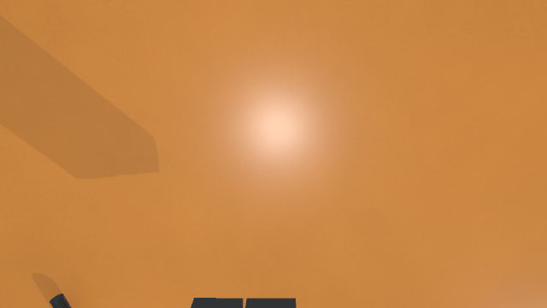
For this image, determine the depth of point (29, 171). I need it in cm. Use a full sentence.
Seen from the camera, point (29, 171) lies at a depth of 13.4 cm.
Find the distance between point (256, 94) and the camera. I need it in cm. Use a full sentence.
The distance between the lens and point (256, 94) is 13.2 cm.
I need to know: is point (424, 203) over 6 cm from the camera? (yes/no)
Yes.
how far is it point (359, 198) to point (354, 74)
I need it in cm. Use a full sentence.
In the real scene, point (359, 198) and point (354, 74) are separated by 4.3 cm, point to point.
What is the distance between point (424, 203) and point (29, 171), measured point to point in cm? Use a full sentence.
Taking depth into account, point (424, 203) and point (29, 171) are 13.8 cm apart.
